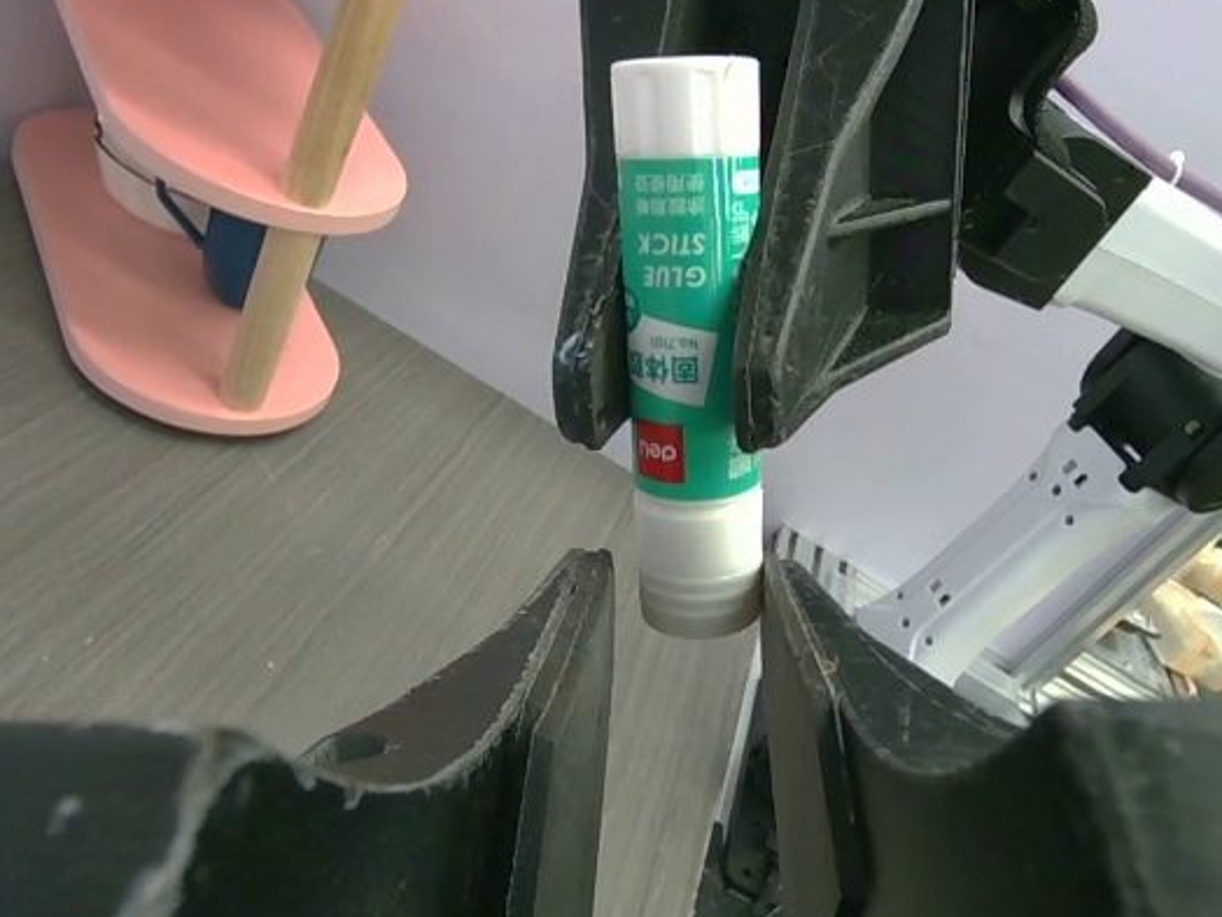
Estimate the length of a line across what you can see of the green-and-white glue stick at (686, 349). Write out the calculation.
True span ≈ 8.1 cm
Endpoints: (685, 57), (688, 638)
Span in the image = √((688 - 685)² + (638 - 57)²) = 581 px
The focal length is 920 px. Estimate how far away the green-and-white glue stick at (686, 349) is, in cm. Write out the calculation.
Distance = focal length × true span / span in the image = 920 × 8.1 / 581 = 12.8 cm
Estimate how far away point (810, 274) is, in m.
0.125
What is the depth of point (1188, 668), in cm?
113.9
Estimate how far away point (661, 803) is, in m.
0.598
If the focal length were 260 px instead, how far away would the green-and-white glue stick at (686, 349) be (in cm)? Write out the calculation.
Distance = focal length × true span / span in the image = 260 × 8.1 / 581 = 3.6 cm
